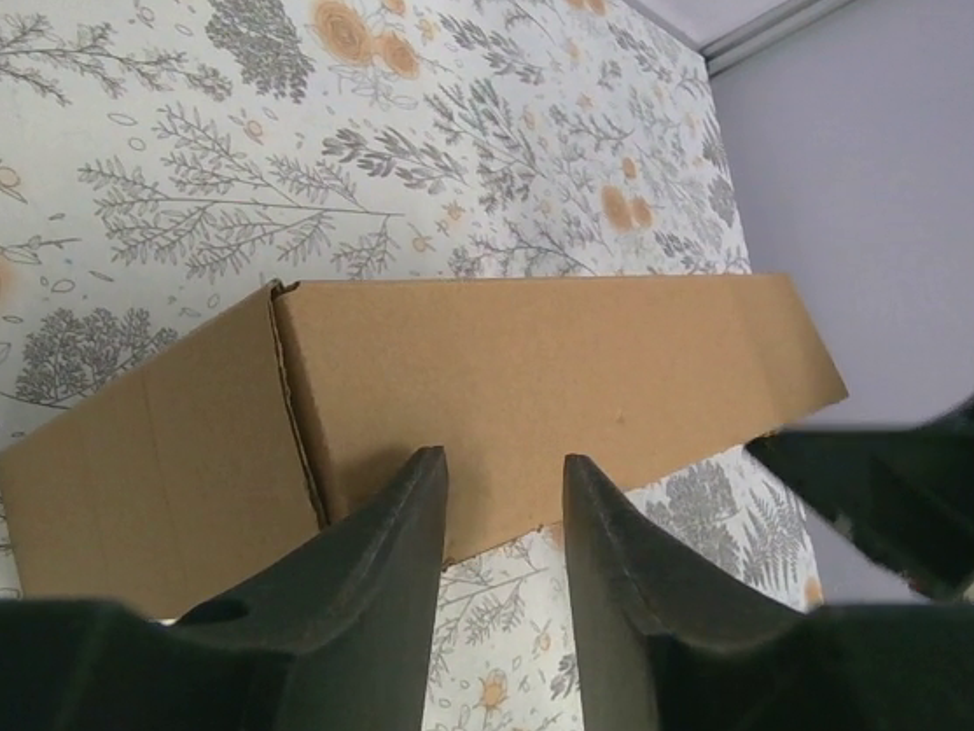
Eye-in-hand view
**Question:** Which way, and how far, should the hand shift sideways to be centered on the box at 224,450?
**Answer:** Left by 0.058 m

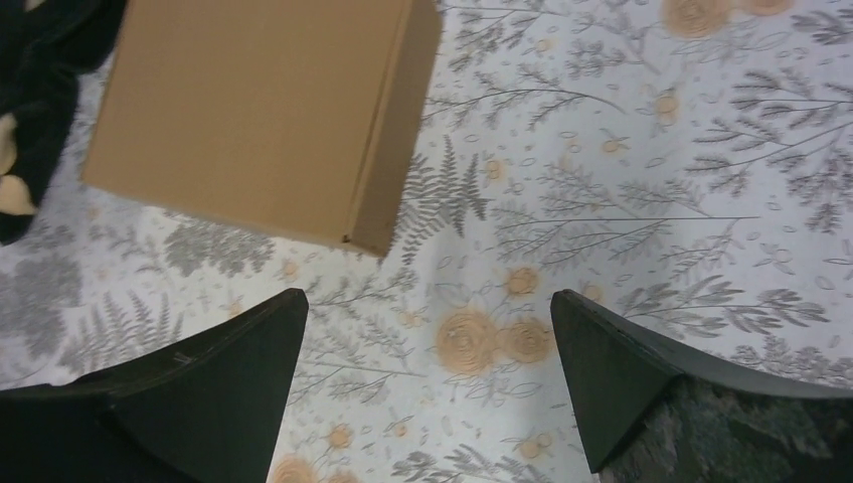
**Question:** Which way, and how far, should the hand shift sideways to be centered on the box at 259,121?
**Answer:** Left by 0.118 m

